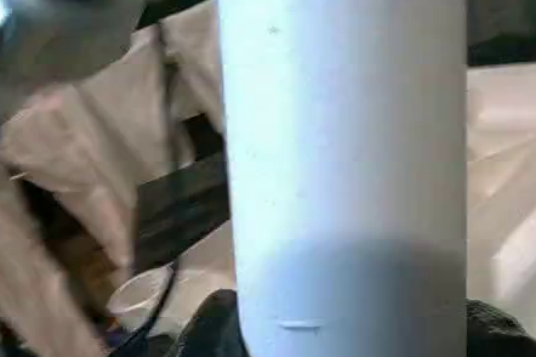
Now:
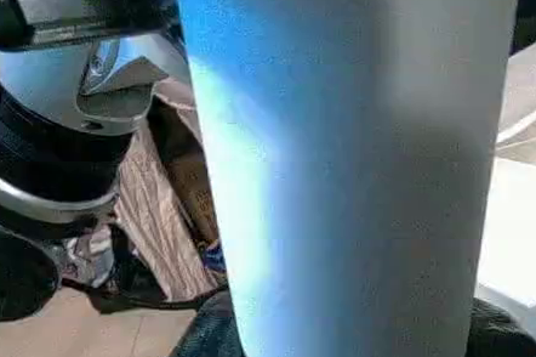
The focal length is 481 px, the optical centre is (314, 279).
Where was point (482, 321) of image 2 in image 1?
on the gripper
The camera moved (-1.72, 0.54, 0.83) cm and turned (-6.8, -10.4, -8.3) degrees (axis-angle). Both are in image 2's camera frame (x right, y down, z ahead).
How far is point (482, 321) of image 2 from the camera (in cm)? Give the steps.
Match in image 1: it moves with the camera, so can't triangulate
Estimated depth ≈ 8.7 cm
